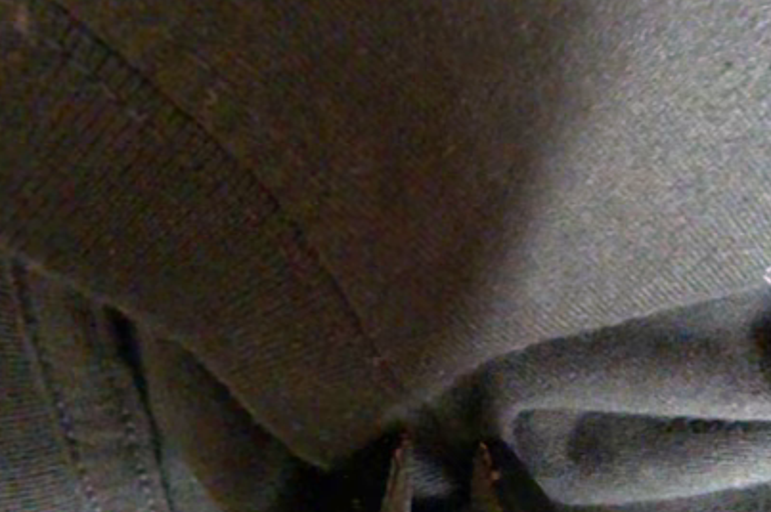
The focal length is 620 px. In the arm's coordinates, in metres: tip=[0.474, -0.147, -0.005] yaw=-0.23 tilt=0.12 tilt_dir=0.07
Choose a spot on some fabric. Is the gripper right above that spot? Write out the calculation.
Fabric: at (563, 178)
Where the gripper would land: (436, 458)
Error right in the image ~ 0.016 m
Error up in the image ~ 0.045 m
Image right, in the arm's axes = (cos(yaw), sin(yaw)) = (cos(-0.23), sin(-0.23)) = (0.974, -0.228)
Image up, in the arm's axes = (-sin(yaw), cos(yaw)) = (0.228, 0.974)
Move = error right * image right + error up * image up = 0.016 * (0.974, -0.228) + 0.045 * (0.228, 0.974) = (0.026, 0.040) m
Goal = tip + move = (0.474, -0.147) + (0.026, 0.040) = (0.500, -0.107) m
Length of the move = sqrt(0.026**2 + 0.040**2) = 0.048 m
Lined up (within 0.02 m)? 0.048 >= 0.02, so no
